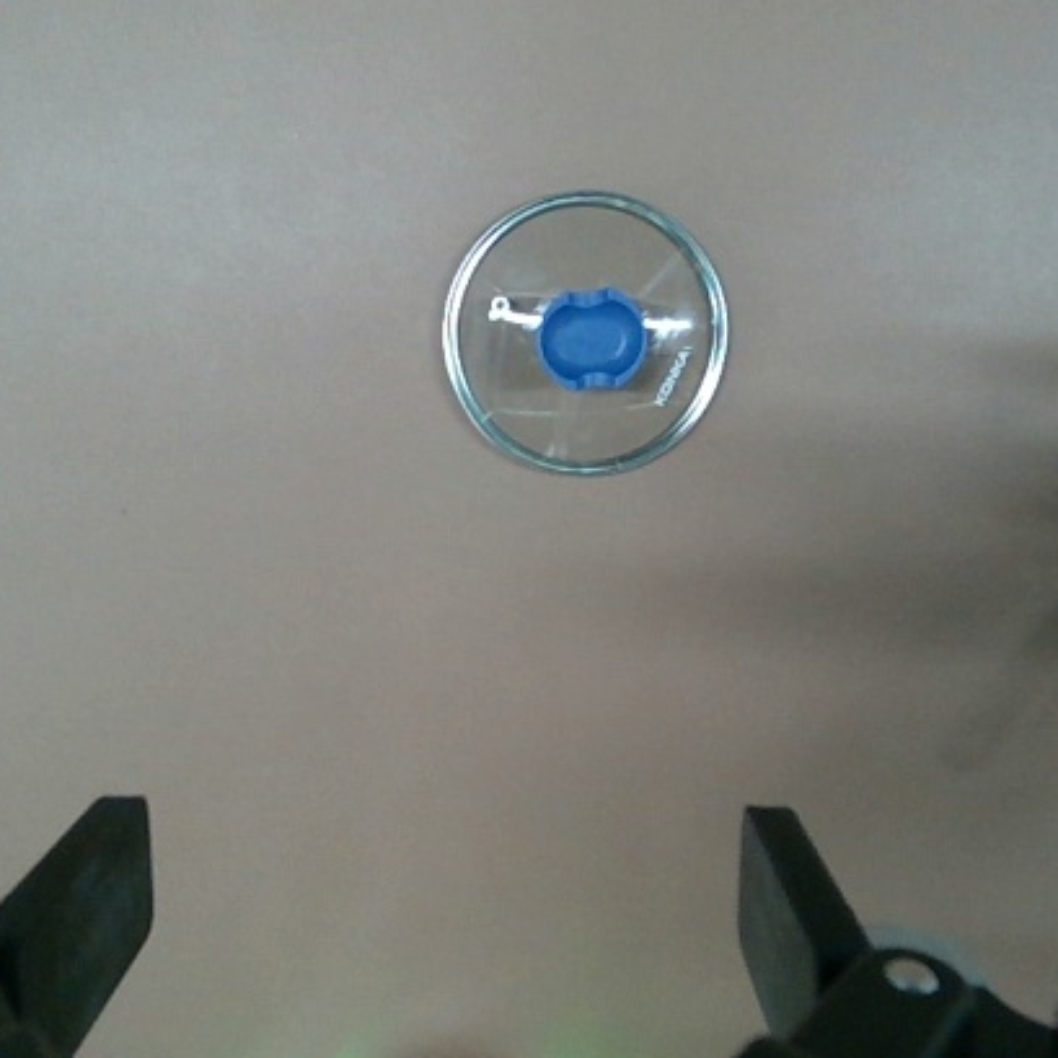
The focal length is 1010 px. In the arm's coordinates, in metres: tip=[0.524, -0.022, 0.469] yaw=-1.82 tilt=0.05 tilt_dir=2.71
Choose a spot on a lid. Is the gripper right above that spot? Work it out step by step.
Lid: pixel (585, 311)
Spot straight below the gripper: (501, 476)
Error right in the image ≈ 0.051 m
Error up in the image ≈ 0.100 m
Image right, in the arm's axes = (cos(yaw), sin(yaw)) = (cos(-1.82), sin(-1.82)) = (-0.247, -0.969)
Image up, in the arm's axes = (-sin(yaw), cos(yaw)) = (0.969, -0.247)
Move = error right × image right + error up × image up = 0.051 × (-0.247, -0.969) + 0.100 × (0.969, -0.247) = (0.084, -0.074) m
Goal = tip + move = (0.524, -0.022) + (0.084, -0.074) = (0.608, -0.096) m
Distance to move = √(0.084² + (-0.074)²) = 0.112 m
Lined up (within 0.02 m)? 0.112 ≥ 0.02, so no
